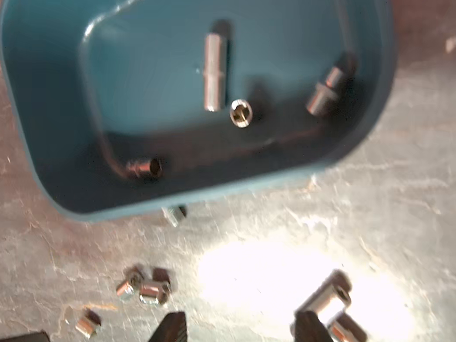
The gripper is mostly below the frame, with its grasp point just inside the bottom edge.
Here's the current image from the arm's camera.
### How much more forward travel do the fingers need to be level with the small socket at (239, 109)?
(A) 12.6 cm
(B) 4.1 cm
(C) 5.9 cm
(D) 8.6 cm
A

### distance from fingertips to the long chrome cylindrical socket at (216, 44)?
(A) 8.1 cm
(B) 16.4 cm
B

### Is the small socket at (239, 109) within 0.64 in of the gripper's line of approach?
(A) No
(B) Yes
A

